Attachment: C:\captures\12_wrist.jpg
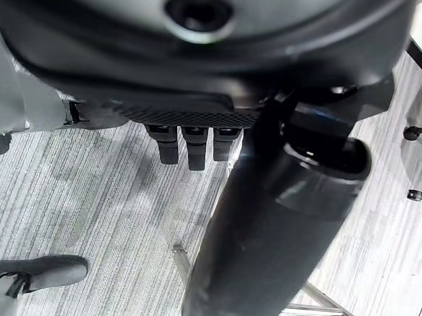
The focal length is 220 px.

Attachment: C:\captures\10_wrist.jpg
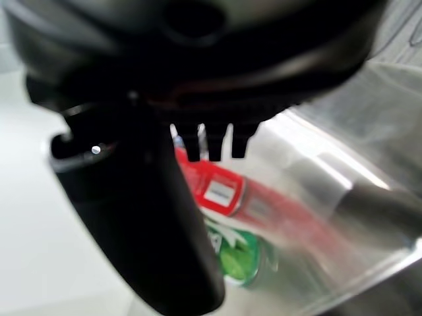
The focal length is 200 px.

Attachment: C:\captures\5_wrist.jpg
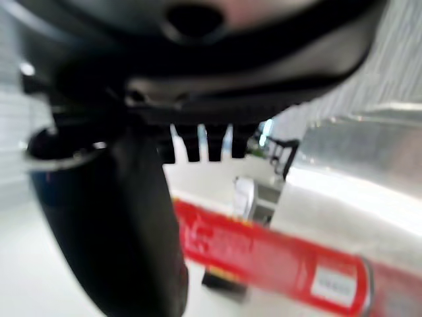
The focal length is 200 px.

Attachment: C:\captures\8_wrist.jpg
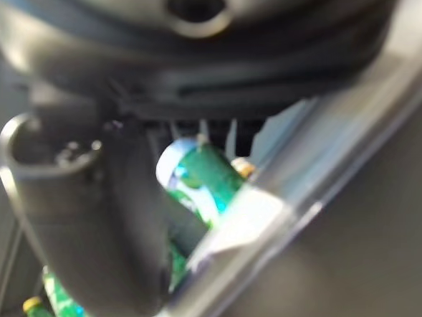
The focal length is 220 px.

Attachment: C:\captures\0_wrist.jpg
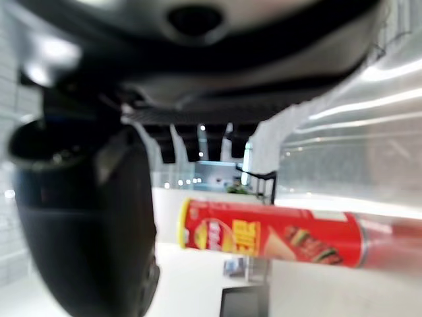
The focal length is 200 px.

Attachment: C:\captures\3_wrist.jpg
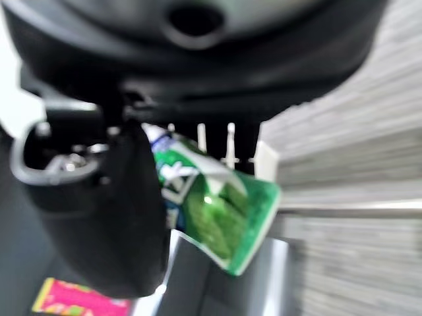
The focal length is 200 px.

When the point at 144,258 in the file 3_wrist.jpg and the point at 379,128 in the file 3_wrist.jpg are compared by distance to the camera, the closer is the point at 144,258 in the file 3_wrist.jpg.
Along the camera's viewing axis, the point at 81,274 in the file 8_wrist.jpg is 72 mm out.
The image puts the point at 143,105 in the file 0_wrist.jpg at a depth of 67 mm.
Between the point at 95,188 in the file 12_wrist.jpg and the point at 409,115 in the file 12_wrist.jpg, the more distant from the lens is the point at 409,115 in the file 12_wrist.jpg.
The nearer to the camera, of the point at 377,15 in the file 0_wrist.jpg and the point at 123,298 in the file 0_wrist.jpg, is the point at 377,15 in the file 0_wrist.jpg.
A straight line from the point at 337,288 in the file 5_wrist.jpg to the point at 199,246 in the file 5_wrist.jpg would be 104 mm long.
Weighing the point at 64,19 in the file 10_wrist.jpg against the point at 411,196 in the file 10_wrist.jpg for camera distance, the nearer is the point at 64,19 in the file 10_wrist.jpg.
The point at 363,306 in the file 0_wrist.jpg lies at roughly 208 mm from the camera.
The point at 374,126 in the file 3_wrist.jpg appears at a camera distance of 810 mm.
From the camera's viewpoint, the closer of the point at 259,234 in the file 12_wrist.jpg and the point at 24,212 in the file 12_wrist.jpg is the point at 259,234 in the file 12_wrist.jpg.
